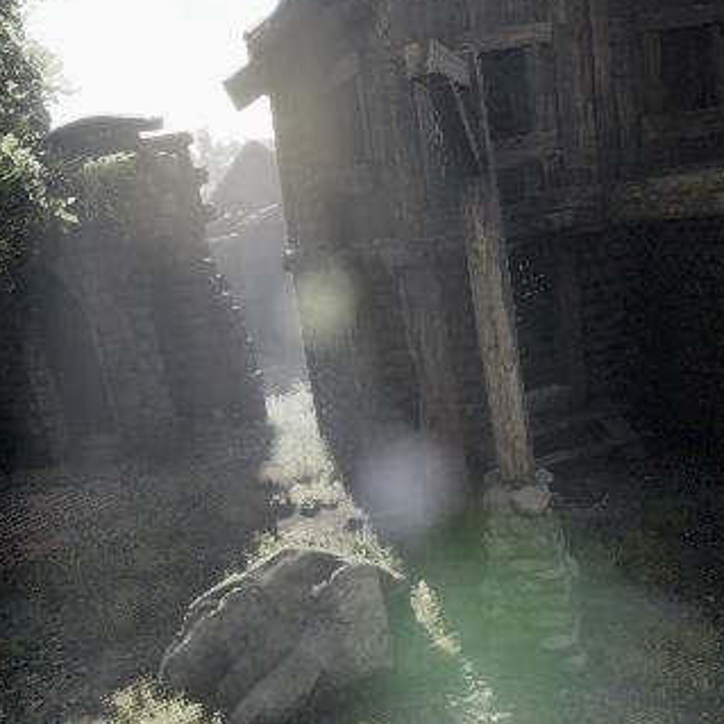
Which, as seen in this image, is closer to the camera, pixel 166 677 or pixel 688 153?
pixel 166 677

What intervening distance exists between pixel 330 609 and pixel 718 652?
3516mm

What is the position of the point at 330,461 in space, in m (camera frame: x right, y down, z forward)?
(-0.54, 1.68, 12.10)

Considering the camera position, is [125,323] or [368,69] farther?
[125,323]

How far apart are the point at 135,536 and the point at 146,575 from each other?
4.27 ft

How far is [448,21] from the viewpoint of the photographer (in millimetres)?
7790

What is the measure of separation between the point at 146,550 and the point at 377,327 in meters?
4.34

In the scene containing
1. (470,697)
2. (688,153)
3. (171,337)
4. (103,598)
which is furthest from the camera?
(171,337)

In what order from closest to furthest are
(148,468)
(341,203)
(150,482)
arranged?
(341,203), (150,482), (148,468)

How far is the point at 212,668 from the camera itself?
20.3ft

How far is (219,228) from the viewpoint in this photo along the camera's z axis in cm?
2924

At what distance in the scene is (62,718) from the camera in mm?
6289

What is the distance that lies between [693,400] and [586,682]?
20.5ft

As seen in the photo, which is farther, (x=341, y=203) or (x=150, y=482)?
(x=150, y=482)

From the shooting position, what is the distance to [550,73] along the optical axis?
821 centimetres

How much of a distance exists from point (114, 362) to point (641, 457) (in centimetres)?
1020

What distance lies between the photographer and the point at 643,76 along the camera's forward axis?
334 inches

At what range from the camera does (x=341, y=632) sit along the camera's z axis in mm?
5951

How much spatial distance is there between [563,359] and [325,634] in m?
6.76

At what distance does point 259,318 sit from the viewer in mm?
27989

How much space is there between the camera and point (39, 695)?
6.64 meters

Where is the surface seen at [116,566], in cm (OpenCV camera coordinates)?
(-326, 272, 952)

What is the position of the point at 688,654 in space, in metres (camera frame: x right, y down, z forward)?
(2.87, 2.59, 6.35)
